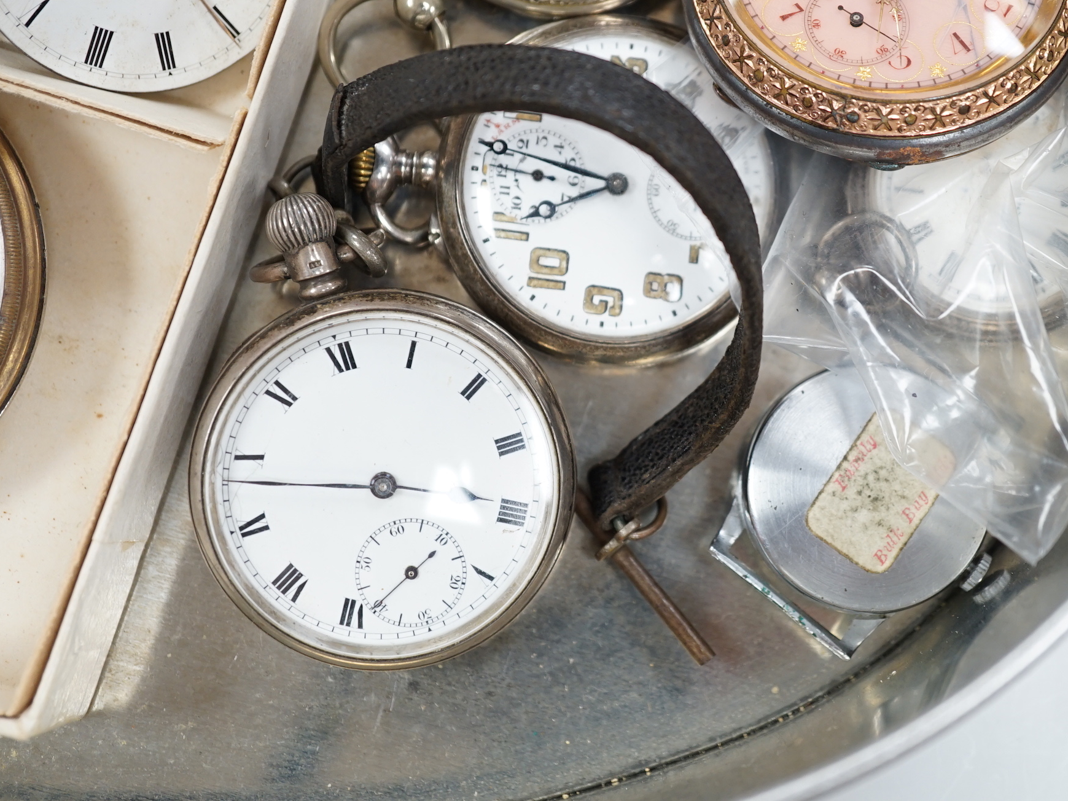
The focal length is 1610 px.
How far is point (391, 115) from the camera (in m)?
0.198
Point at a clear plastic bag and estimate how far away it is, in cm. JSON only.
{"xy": [1001, 286], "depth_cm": 21.8}
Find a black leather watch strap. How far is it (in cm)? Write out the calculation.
Position in the image: (642, 132)
Edge pixels: (456, 49), (742, 413)
Apparent size = sqrt((742 - 456)**2 + (413 - 49)**2) = 463 px
Physical size ~ 5.6 cm
Distance from the camera = focal length * physical size / apparent size = 1610 * 5.6 / 463 = 19.5 cm
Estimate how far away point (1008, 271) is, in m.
0.218
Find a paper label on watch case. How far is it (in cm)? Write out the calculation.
Position in the image: (874, 500)
Edge pixels: (839, 551), (919, 440)
Apparent size = sqrt((919 - 839)**2 + (551 - 440)**2) = 137 px
Physical size ~ 1.9 cm
Distance from the camera = focal length * physical size / apparent size = 1610 * 1.9 / 137 = 22.3 cm
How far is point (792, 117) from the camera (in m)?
0.208
